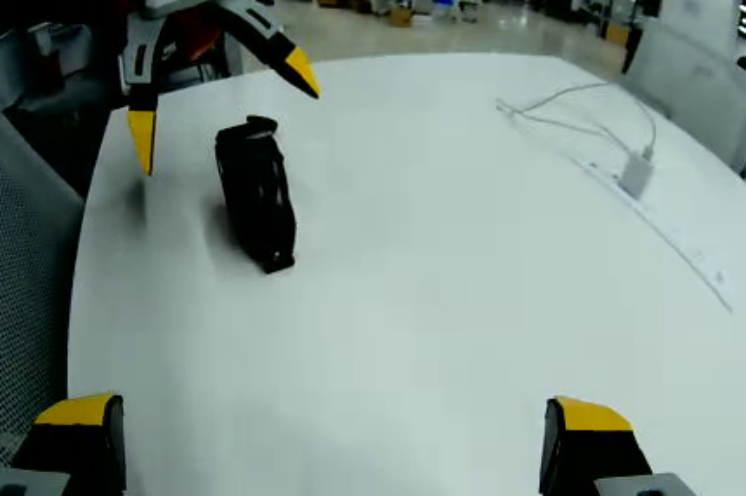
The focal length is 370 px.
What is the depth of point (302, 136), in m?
0.41
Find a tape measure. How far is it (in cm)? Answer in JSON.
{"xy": [255, 191], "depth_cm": 25.4}
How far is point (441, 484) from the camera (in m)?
0.15
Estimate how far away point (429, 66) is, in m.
0.62
